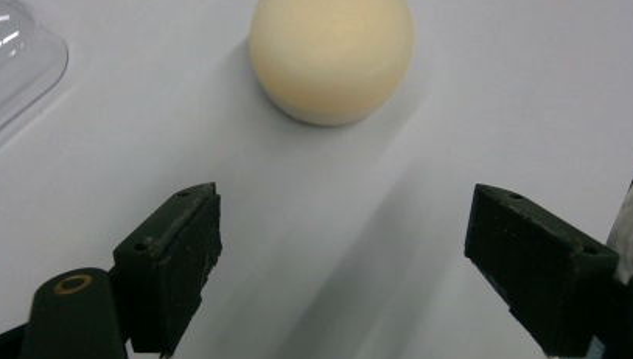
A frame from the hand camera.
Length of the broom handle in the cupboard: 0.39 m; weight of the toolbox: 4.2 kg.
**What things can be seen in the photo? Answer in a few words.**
Rounded object, clear plastic item, gripper fingers

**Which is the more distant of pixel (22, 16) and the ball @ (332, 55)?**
pixel (22, 16)

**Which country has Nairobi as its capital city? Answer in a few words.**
Kenya

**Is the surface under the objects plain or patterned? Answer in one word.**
Plain

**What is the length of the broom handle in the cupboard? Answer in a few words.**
0.39 m

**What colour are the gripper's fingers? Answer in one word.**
Black

